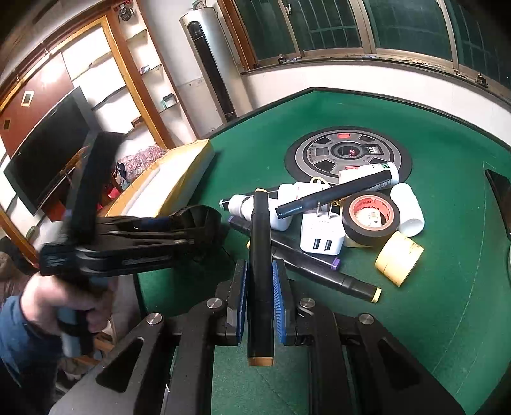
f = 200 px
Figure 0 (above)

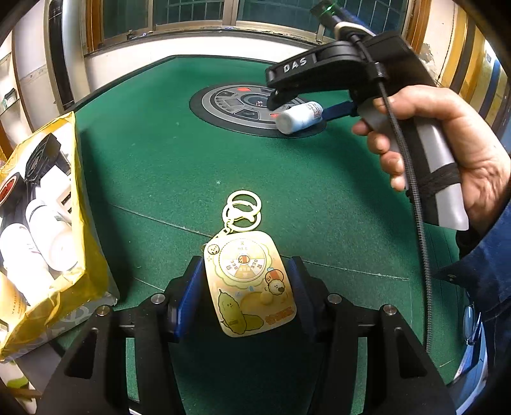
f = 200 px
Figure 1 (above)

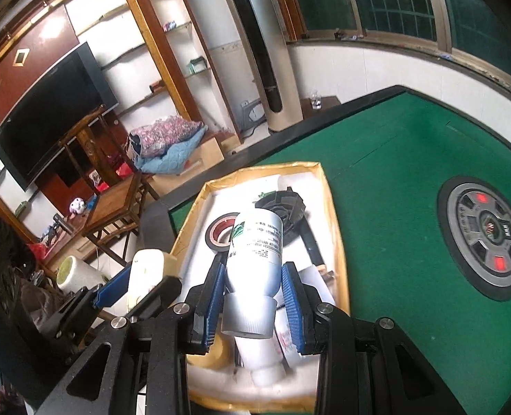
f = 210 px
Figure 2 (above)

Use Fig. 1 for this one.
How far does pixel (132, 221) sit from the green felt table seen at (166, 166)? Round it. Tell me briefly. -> I'd say 0.07 metres.
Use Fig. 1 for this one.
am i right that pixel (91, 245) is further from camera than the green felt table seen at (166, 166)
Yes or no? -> No
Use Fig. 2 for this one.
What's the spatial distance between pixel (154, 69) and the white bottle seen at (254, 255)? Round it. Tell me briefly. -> It's about 1.81 metres.
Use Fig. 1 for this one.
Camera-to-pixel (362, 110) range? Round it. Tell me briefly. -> Estimated at 0.13 metres.
